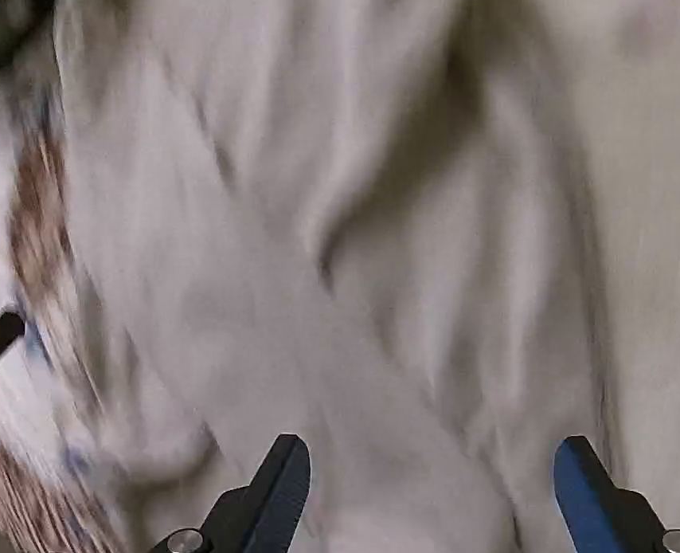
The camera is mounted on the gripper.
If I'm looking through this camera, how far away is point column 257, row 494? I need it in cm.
9.0
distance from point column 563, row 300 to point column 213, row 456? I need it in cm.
18.7
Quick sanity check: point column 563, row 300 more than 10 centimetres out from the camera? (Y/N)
Y
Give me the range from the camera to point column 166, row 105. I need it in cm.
24.5
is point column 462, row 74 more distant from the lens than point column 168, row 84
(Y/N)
N
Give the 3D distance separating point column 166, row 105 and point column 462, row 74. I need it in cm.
16.1
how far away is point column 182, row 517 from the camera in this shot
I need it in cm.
26.6
